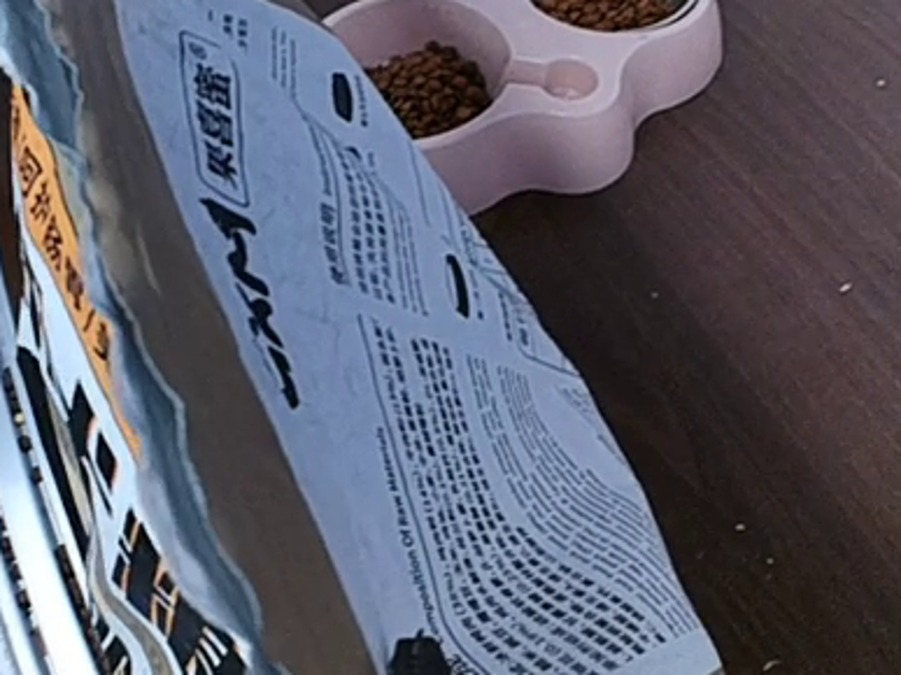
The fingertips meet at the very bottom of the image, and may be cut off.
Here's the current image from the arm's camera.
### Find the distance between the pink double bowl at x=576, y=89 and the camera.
~0.440 m.

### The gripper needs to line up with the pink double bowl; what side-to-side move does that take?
0.112 m to the right.

